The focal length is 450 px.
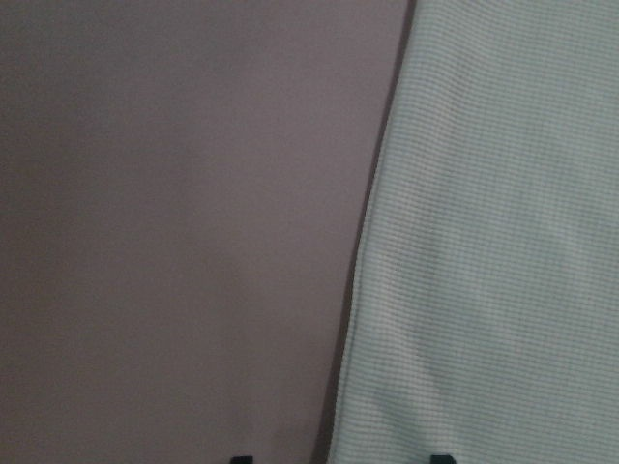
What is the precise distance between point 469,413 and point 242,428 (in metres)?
0.079

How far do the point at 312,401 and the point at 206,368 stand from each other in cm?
3.8

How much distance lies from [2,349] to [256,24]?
14.3 cm

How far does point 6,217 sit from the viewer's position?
0.155 m

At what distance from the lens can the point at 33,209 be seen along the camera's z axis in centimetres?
15.6

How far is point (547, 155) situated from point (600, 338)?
0.068 metres

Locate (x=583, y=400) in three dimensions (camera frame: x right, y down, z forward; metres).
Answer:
(0.096, 0.058, 0.157)

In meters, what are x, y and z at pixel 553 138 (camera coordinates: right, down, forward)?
(0.087, -0.034, 0.161)

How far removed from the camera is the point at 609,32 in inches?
6.41

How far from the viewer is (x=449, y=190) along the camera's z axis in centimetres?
15.9

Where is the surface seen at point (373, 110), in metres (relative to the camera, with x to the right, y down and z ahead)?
(0.023, -0.044, 0.160)

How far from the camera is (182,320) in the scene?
0.509 ft

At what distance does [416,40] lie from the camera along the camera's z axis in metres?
0.160

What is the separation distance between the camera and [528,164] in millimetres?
160

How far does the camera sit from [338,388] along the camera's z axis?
15.4cm

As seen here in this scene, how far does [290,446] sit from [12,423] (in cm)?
9.5

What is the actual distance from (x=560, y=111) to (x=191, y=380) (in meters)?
0.162

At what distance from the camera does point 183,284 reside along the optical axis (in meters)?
0.156
